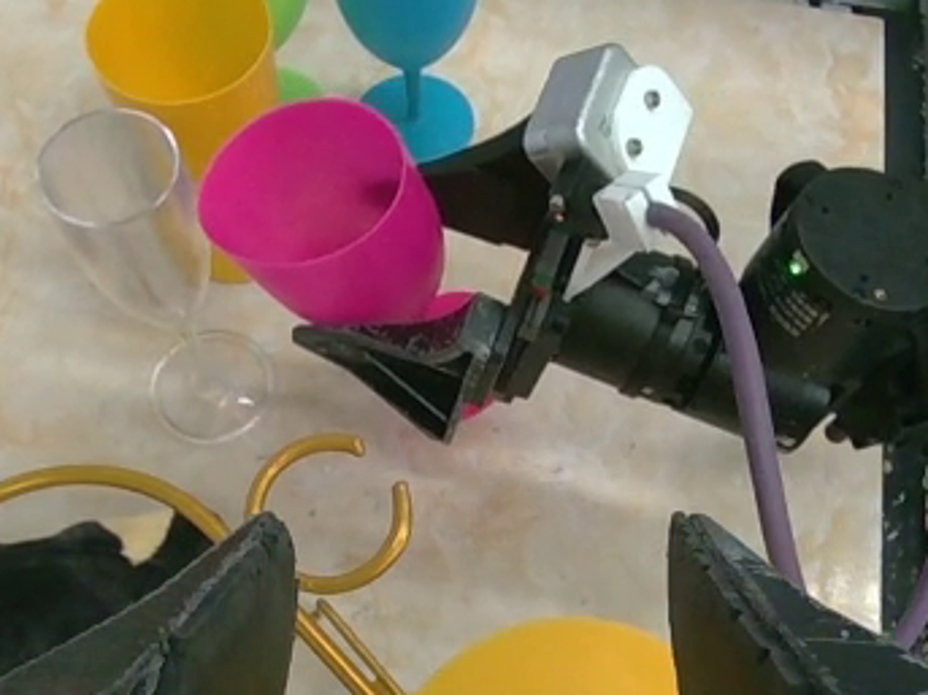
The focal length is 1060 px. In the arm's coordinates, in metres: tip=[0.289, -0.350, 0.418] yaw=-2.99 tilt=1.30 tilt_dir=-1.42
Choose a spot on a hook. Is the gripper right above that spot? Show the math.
Hook: pixel (388, 555)
Going straight down, the gripper lands at: (491, 637)
Offset right in the image ~ -0.021 m
Offset up in the image ~ 0.017 m
Image right, in the arm's axes = (cos(yaw), sin(yaw)) = (cos(-2.99), sin(-2.99)) = (-0.989, -0.151)
Image up, in the arm's axes = (-sin(yaw), cos(yaw)) = (0.151, -0.989)
Move = offset right * image right + offset up * image up = -0.021 * (-0.989, -0.151) + 0.017 * (0.151, -0.989) = (0.023, -0.014) m
Goal = tip + move = (0.289, -0.350) + (0.023, -0.014) = (0.312, -0.364) m
Distance to move = sqrt(0.023**2 + (-0.014)**2) = 0.027 m
Lined up (within 0.02 m)? 0.027 >= 0.02, so no
